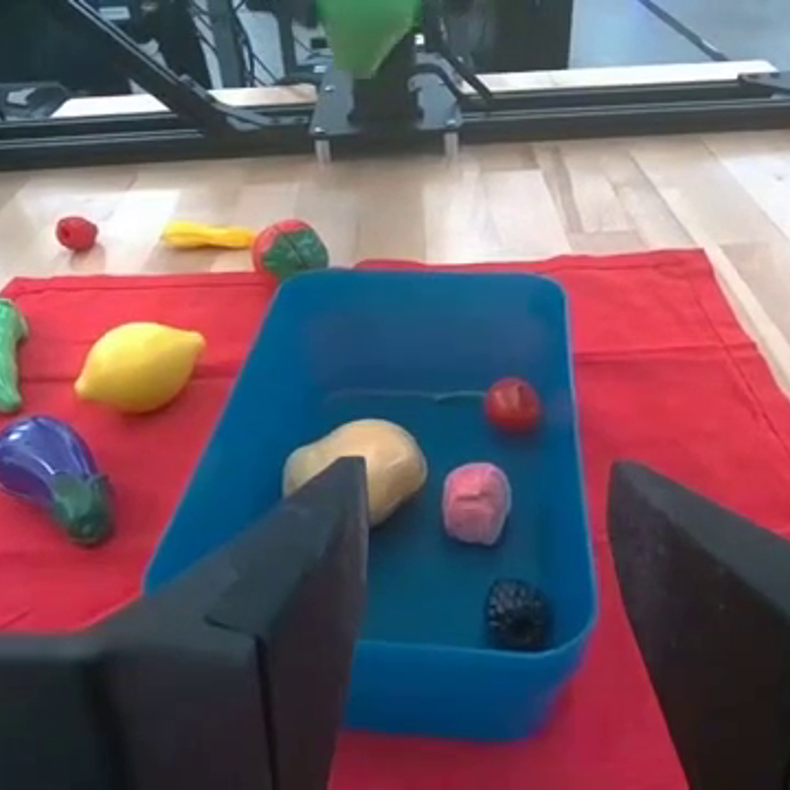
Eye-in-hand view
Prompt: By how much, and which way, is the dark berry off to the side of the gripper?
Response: 2.3cm to the right

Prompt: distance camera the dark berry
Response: 24.2cm

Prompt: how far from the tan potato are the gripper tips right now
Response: 17.1cm

